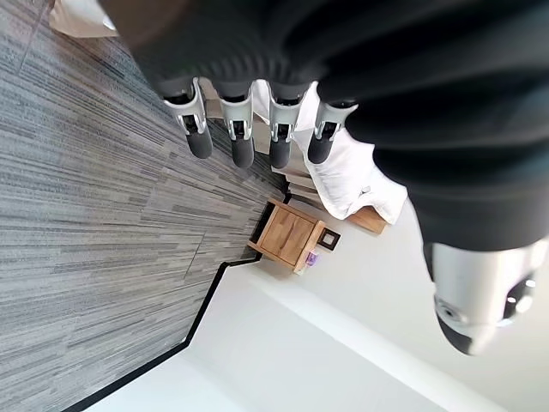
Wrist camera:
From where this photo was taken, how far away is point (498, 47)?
4.8 cm.
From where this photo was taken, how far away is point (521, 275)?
9.4 cm.
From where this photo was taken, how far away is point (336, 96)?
7.2 cm.
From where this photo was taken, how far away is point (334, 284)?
201.3 cm.
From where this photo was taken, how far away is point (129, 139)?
79.8 cm.
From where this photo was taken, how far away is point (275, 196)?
198.7 cm.
